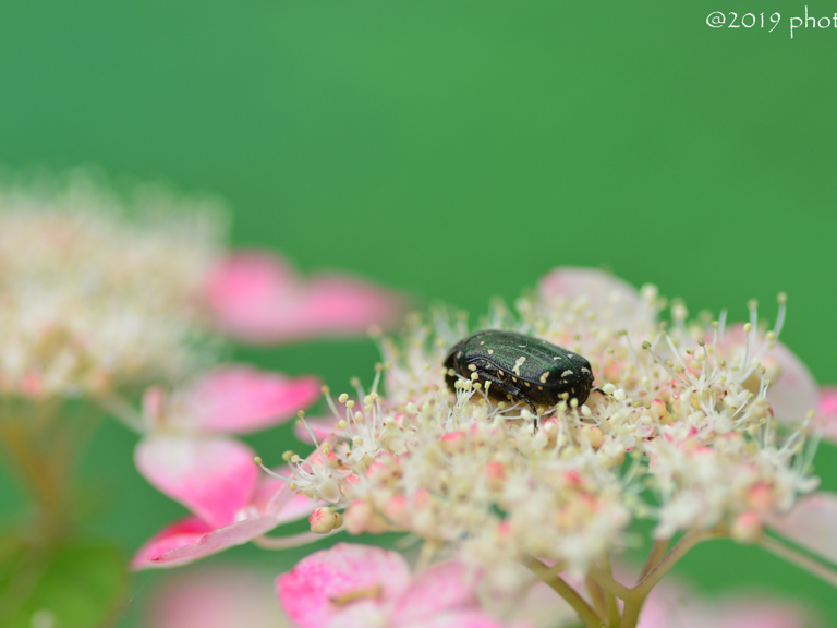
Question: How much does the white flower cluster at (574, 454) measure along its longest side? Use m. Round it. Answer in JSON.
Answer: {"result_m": 0.04}

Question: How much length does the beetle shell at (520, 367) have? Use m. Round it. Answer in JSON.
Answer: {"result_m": 0.01}

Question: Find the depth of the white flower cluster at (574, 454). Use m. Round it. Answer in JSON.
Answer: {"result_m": 0.09}

